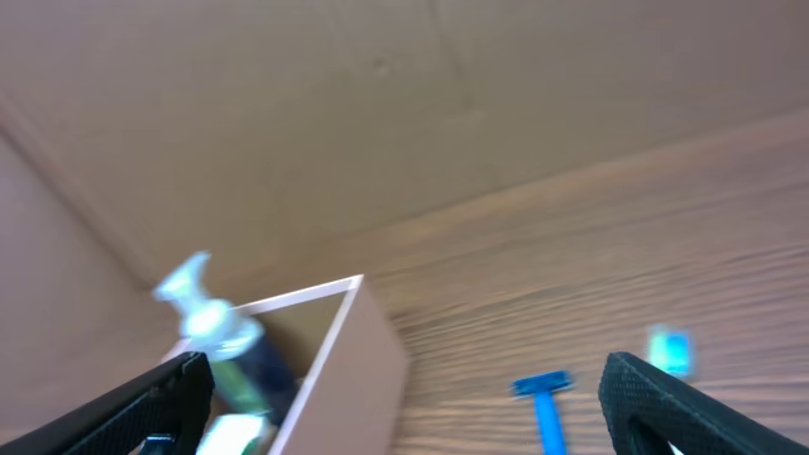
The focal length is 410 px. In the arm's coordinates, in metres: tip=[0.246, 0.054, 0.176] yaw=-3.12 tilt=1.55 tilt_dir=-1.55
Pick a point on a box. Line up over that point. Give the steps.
Box: at (360, 345)
Spot straight below the gripper: below the picture
Gap right in the picture ~ -0.084 m
Gap up in the picture ~ 0.168 m
Picture right, in the arm's axes = (cos(yaw), sin(yaw)) = (cos(-3.12), sin(-3.12)) = (-1.000, -0.022)
Picture up, in the arm's axes = (-sin(yaw), cos(yaw)) = (0.022, -1.000)
Move = gap right * picture right + gap up * picture up = -0.084 * (-1.000, -0.022) + 0.168 * (0.022, -1.000) = (0.088, -0.166) m
Target = tip + move = (0.246, 0.054) + (0.088, -0.166) = (0.334, -0.112) m
Distance to move = sqrt(0.088**2 + (-0.166)**2) = 0.188 m
Lined up to begin with (within 0.02 m)? 0.188 >= 0.02, so no
